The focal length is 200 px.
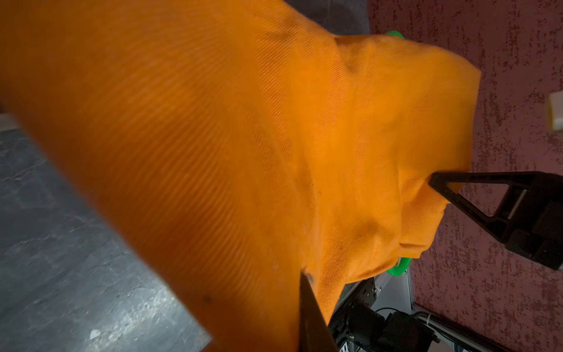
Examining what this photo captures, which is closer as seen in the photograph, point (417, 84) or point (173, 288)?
point (173, 288)

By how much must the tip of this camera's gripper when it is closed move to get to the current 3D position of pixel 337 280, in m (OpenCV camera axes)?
(0.055, 0.045, 0.094)

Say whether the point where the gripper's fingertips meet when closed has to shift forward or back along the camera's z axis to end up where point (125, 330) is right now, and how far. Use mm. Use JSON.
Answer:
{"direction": "back", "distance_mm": 32}

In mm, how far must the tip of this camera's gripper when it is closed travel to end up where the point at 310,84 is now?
131

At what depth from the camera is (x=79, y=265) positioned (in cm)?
18.4

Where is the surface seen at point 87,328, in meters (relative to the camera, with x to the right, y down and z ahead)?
(-0.185, 0.139, 0.188)

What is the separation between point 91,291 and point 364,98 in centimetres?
32.1

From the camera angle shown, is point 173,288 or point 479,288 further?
point 479,288

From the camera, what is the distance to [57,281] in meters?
0.176

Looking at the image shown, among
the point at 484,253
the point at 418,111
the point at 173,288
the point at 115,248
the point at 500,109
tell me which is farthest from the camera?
the point at 484,253

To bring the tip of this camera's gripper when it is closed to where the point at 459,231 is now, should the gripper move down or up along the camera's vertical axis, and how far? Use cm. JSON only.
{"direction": "down", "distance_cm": 8.6}

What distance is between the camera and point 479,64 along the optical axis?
392 mm

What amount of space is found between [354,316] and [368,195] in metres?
0.317

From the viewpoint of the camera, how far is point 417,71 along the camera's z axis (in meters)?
0.208

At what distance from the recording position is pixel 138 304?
0.212m

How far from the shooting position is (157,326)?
0.076 m

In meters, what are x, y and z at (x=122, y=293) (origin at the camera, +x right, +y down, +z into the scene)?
(-0.163, 0.115, 0.203)

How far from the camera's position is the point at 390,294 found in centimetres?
8.3

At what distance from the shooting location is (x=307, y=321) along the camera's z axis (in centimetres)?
6.3

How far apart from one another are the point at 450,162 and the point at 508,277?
0.465 meters

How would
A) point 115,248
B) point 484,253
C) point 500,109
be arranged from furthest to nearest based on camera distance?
point 484,253
point 500,109
point 115,248

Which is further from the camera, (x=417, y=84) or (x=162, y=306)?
(x=417, y=84)

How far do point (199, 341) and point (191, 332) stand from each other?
0.017 meters

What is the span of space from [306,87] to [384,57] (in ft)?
0.329

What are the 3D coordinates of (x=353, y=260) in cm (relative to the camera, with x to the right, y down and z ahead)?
(7.6, 8.2, 20.2)

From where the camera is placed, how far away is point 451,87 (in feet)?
0.735
